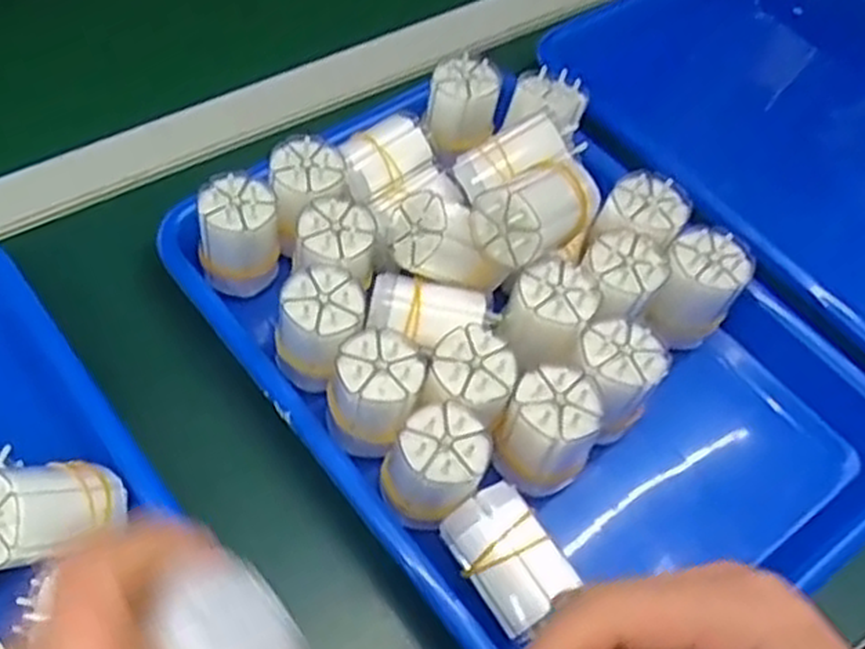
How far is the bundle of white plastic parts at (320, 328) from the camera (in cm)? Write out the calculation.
Edges: (320, 264), (320, 392)
Physical size ≈ 6.1 cm
Apparent size = 392 − 264 = 128 px
Focal length ≈ 870 px
Distance from the camera = focal length × physical size / apparent size = 870 × 6.1 / 128 = 41.5 cm
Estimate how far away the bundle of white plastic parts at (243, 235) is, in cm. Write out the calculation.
Edges: (236, 172), (240, 297)
Physical size ≈ 6.5 cm
Apparent size = √((240 − 236)² + (297 − 172)²) = 125 px
Distance from the camera = focal length × physical size / apparent size = 870 × 6.5 / 125 = 45.2 cm
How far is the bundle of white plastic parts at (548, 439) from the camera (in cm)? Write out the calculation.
Edges: (547, 365), (547, 496)
Physical size ≈ 5.9 cm
Apparent size = 496 − 365 = 131 px
Distance from the camera = focal length × physical size / apparent size = 870 × 5.9 / 131 = 39.2 cm
